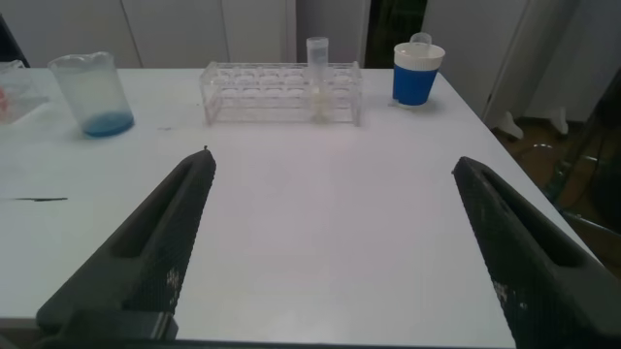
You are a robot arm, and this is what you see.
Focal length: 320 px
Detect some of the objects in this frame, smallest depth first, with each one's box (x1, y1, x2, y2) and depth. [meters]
- clear plastic beaker: [49, 52, 134, 138]; 0.420 m
- plastic test tube: [307, 37, 329, 122]; 0.455 m
- blue and white cup: [393, 33, 445, 108]; 0.477 m

